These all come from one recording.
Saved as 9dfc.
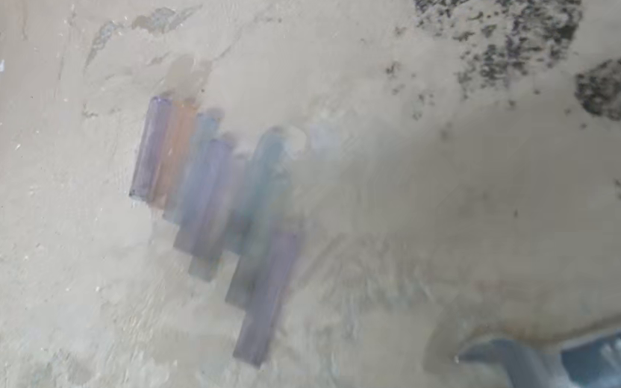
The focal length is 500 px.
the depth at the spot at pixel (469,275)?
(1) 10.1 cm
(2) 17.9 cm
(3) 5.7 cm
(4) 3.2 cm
2

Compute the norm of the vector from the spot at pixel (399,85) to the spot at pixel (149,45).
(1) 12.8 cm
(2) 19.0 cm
1

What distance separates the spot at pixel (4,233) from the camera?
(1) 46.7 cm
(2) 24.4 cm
2

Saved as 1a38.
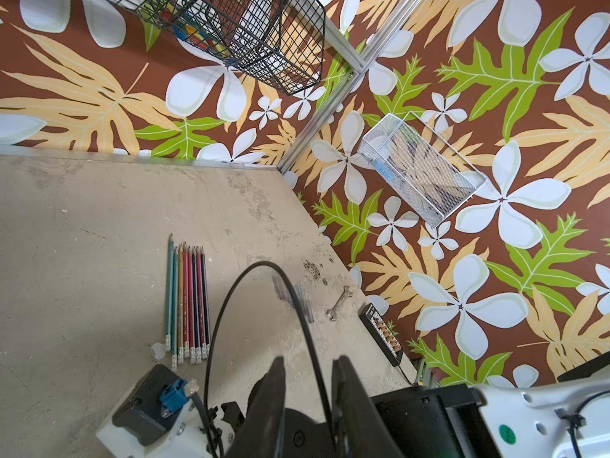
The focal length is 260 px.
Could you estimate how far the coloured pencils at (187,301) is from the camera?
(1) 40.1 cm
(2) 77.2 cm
1

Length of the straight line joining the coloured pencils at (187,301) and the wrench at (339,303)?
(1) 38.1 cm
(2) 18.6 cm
1

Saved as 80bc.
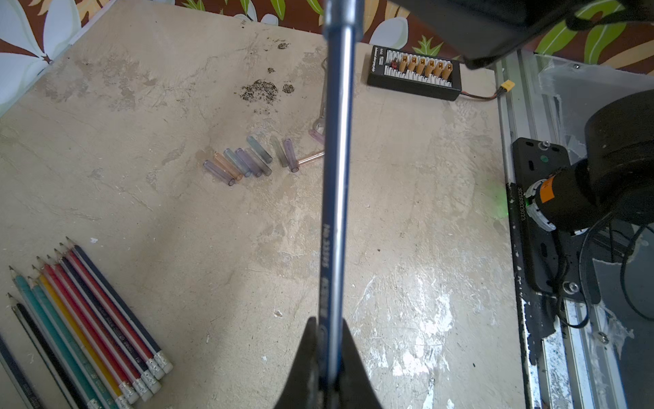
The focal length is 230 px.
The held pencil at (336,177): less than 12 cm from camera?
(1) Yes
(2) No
1

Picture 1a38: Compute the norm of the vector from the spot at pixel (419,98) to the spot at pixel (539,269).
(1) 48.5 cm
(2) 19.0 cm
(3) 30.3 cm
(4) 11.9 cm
1

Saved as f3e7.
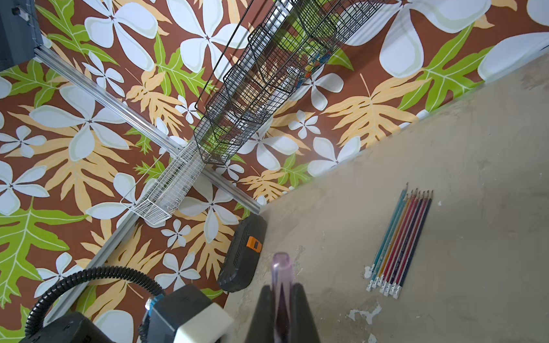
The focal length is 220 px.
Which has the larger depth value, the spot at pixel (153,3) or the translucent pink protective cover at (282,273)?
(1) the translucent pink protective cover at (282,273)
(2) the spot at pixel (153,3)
2

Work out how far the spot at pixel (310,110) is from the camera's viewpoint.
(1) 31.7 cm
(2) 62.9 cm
2

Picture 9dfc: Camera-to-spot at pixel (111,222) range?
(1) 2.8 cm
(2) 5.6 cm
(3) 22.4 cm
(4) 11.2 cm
3

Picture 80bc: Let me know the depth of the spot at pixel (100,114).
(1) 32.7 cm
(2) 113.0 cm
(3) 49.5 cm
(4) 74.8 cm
1

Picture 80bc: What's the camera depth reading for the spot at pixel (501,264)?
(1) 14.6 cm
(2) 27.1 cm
2

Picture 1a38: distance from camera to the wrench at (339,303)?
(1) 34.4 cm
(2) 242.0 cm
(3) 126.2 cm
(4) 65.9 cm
4

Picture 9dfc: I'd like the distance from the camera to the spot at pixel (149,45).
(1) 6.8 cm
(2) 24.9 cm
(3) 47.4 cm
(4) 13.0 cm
2

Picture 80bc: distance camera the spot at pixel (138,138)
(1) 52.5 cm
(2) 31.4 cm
2

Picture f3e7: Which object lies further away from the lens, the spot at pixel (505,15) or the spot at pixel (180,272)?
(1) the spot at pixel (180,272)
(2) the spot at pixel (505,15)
1

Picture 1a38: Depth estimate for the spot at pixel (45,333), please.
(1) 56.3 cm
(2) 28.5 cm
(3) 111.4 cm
2

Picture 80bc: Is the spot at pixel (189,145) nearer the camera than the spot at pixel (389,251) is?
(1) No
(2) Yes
1

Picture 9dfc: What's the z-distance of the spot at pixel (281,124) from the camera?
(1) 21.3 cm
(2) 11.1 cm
1

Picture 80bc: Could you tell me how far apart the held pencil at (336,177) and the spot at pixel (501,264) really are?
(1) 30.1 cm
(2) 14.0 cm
1

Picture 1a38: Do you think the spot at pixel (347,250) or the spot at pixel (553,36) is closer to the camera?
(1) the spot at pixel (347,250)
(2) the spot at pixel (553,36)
2

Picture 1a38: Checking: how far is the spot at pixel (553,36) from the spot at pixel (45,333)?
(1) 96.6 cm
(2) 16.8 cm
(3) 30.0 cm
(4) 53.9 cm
1

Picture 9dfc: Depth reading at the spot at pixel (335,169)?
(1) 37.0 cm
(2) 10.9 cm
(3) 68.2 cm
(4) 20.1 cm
4

